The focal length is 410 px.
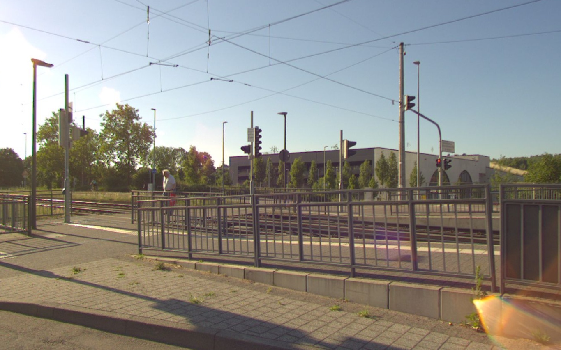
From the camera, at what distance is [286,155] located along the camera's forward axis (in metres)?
19.8

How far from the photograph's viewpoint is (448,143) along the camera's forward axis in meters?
29.0

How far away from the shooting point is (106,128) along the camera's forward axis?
165 ft

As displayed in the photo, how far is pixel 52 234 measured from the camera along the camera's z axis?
32.0 ft

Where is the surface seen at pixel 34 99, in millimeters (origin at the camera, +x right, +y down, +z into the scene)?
(-6781, -2010, 10767)

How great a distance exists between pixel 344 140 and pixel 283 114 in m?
3.63

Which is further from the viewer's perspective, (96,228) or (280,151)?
(280,151)

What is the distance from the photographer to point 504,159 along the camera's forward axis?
48276mm

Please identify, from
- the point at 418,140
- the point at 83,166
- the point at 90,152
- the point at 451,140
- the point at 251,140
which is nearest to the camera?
the point at 251,140

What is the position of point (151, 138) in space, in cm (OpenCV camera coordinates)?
(-1719, -469, 5328)

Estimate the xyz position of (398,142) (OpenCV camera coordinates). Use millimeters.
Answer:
(8861, -2386, 31860)

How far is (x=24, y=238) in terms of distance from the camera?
9.19 meters

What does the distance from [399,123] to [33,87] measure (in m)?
26.4

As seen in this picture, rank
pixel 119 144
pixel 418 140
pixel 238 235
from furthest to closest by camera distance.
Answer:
pixel 119 144
pixel 418 140
pixel 238 235

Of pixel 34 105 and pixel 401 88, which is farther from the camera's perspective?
pixel 401 88

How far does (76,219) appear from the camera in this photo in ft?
43.6

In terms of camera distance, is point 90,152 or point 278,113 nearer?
point 278,113

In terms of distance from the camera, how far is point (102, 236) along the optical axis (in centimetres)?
958

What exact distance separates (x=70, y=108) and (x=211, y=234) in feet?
21.3

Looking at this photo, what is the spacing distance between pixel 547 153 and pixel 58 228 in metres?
32.4

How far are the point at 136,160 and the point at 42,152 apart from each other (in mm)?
23354

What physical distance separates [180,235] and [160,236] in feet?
1.63

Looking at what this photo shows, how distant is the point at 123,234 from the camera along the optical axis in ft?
31.9
